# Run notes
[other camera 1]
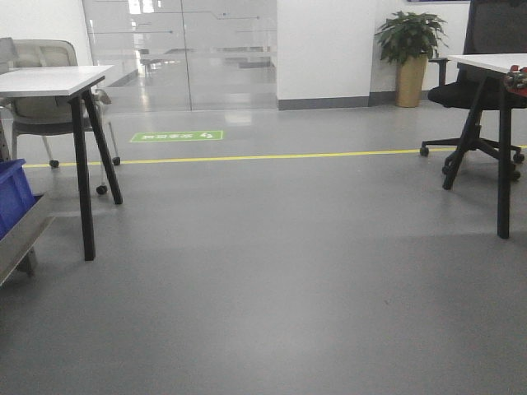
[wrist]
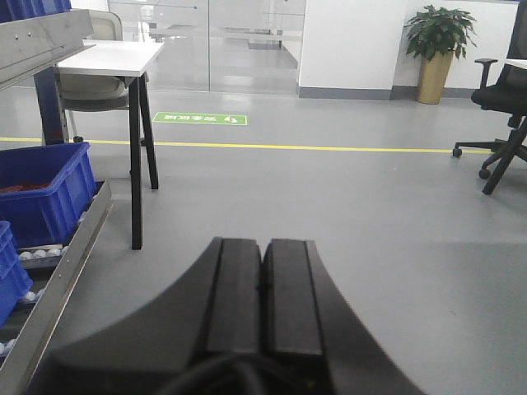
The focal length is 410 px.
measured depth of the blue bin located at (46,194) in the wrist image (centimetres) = 104
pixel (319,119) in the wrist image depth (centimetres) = 349
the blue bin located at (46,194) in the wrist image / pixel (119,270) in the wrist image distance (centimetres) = 61
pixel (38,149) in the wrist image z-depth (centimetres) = 132
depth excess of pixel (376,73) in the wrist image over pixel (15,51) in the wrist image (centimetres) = 331
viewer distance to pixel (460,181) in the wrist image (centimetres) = 245
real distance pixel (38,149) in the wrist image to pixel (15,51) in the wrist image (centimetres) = 58
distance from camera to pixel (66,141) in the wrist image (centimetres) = 142
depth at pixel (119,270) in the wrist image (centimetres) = 156
